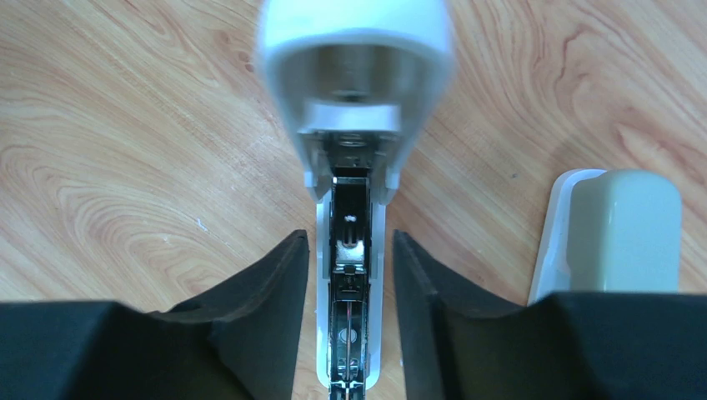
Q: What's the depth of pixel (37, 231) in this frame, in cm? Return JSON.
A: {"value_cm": 16.9}
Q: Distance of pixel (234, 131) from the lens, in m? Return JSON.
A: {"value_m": 0.160}
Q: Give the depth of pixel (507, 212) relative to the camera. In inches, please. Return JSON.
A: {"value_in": 6.4}
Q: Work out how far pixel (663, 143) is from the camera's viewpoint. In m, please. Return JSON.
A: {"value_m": 0.156}
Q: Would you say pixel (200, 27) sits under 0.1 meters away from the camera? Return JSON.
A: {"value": false}
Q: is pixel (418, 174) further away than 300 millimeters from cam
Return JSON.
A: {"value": false}
